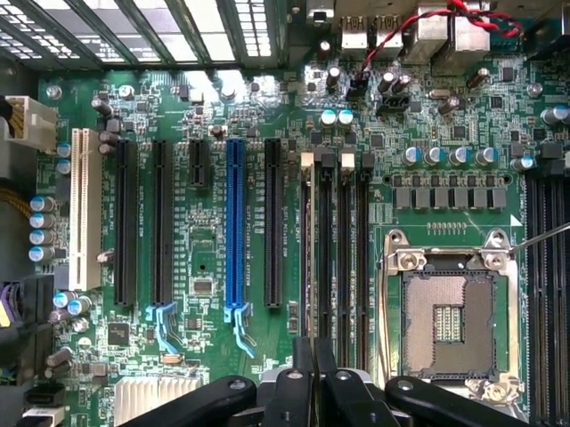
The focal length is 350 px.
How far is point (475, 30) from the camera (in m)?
0.166
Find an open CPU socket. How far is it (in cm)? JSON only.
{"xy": [445, 312], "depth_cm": 19.1}
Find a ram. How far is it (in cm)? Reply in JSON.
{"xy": [307, 250], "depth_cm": 19.4}
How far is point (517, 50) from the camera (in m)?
0.195
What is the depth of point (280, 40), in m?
0.171
